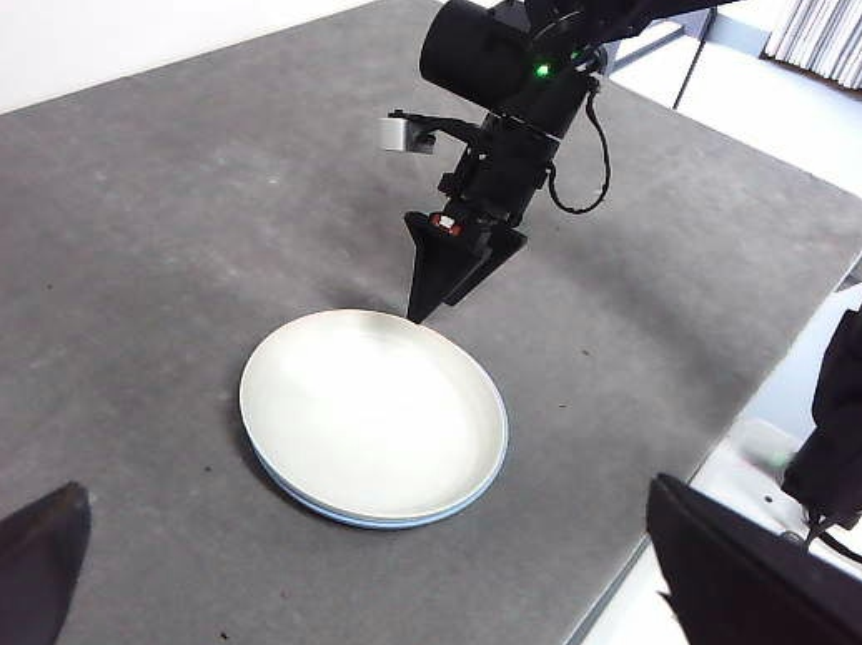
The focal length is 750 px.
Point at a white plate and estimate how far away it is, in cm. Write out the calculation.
Pixel: (368, 414)
Endpoints: (243, 369), (499, 471)
Size in pixels = sqrt((499 - 243)^2 + (471 - 369)^2) = 276 px
True size ≈ 20.7 cm
Depth = focal length * true size / size in pixels = 750 * 20.7 / 276 = 56.2 cm
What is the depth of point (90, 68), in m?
0.911
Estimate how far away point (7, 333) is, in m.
0.621
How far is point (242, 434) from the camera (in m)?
0.574
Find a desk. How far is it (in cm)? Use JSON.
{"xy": [79, 251], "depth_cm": 70.4}
